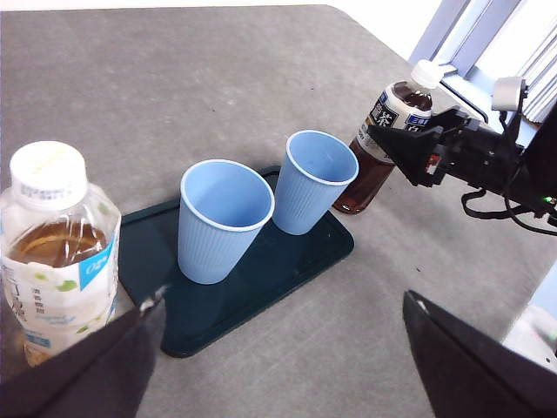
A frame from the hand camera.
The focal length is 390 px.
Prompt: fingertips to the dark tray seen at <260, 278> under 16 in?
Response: yes

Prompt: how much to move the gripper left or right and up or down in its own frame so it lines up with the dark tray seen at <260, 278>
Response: 1.1 in to the left, then 5.9 in down

